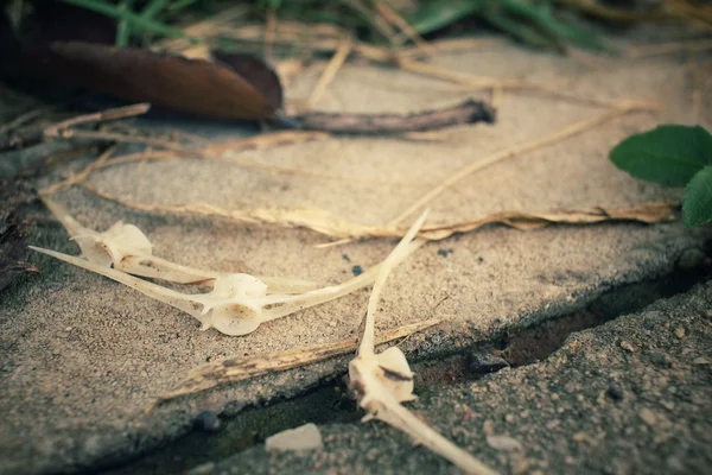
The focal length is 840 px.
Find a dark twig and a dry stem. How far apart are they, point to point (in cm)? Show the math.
Dark twig: pixel (398, 121), depth: about 17.8 cm
Dry stem: pixel (512, 153), depth: about 17.5 cm
Gap across the image: about 2.5 cm
Depth gap = 17.8 - 17.5 = 0.3 cm
Straight-line distance = sqrt(gap across the image^2 + depth gap^2) = sqrt(2.5^2 + 0.3^2) = 2.5 cm
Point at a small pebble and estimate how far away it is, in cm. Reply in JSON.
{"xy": [296, 439], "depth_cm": 11.6}
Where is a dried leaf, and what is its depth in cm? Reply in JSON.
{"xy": [432, 229], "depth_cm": 14.9}
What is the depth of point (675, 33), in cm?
23.8
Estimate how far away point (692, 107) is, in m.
0.195
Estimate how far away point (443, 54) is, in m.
0.220
